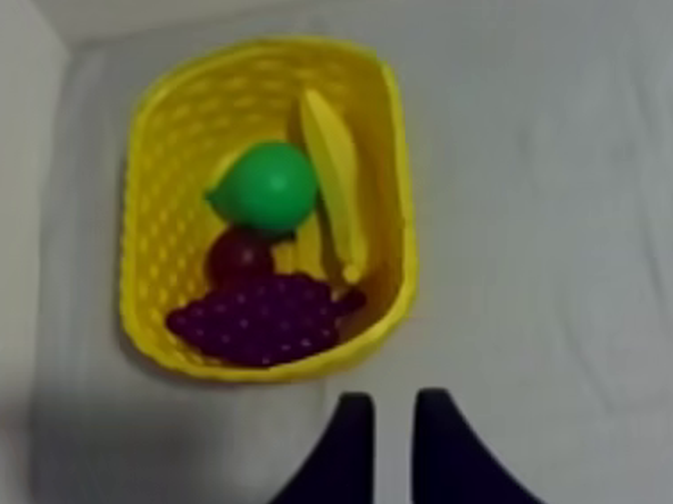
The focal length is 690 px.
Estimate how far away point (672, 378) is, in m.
0.460
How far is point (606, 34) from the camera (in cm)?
57.6
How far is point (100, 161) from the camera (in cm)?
60.2
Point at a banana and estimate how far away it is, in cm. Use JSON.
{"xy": [336, 188], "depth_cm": 50.0}
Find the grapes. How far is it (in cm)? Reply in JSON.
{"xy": [265, 320], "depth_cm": 45.0}
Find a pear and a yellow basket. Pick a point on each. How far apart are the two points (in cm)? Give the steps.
Pear: pixel (265, 188), depth ≈ 48.9 cm
Yellow basket: pixel (141, 206), depth ≈ 46.7 cm
Difference in the image plane ≈ 8.7 cm
Depth difference = 48.9 - 46.7 = 2.2 cm
Total distance = sqrt(difference in the image plane^2 + depth difference^2) = sqrt(8.7^2 + 2.2^2) = 9.0 cm
